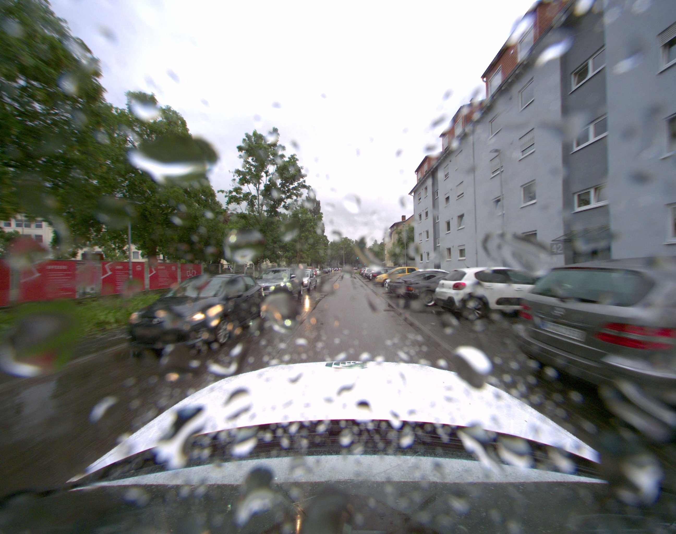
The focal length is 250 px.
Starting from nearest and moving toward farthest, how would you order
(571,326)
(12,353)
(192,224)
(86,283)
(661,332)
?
(661,332) → (571,326) → (12,353) → (86,283) → (192,224)

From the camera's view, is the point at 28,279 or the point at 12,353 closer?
the point at 12,353

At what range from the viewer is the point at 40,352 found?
16.2ft

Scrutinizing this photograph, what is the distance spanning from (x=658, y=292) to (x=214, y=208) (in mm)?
17571

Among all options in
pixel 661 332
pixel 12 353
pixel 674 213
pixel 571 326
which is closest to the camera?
pixel 661 332

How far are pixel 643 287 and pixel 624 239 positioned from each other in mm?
8550

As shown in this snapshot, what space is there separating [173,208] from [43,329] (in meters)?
11.5

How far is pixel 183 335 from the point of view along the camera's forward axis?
4.60 meters

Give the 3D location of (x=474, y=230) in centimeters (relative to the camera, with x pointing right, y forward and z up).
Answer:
(1058, 2034, 280)

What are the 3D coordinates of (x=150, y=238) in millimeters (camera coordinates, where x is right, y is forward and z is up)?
(-13369, 17596, 1855)

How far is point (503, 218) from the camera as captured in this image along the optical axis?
15.9m

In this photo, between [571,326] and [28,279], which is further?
[28,279]

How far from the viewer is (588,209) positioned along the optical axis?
1101cm

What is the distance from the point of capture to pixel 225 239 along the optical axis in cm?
1901

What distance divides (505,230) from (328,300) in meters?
12.6

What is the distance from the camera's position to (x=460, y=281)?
286 inches

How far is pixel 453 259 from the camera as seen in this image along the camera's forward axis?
2443 centimetres

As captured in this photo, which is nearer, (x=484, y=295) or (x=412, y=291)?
(x=484, y=295)

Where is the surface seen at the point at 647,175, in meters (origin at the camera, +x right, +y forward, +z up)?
(10.33, 8.58, 3.02)

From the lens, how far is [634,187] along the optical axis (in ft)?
29.4

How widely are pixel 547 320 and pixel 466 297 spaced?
4338 mm

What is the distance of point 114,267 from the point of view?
11374 mm

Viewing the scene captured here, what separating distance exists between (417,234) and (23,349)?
3641cm
